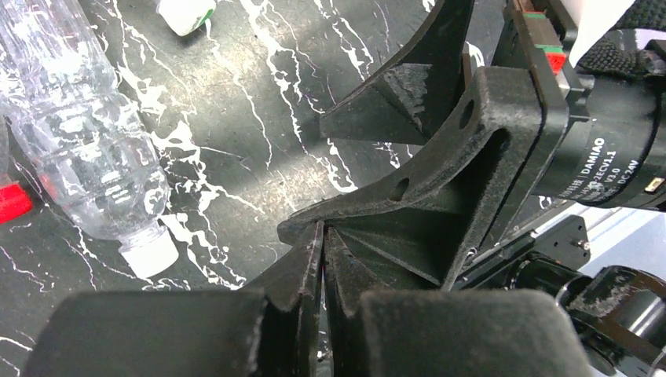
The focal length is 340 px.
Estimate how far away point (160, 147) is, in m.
0.25
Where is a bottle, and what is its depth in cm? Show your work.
Pixel: (82, 137)
Endpoints: (32, 163), (135, 107)
Size in pixels = √((135 - 32)² + (163 - 107)²) = 117 px
Real size ≈ 7.4 cm
Depth = focal length × real size / size in pixels = 340 × 7.4 / 117 = 21.5 cm
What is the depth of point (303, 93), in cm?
27.8
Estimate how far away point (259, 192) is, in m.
0.28
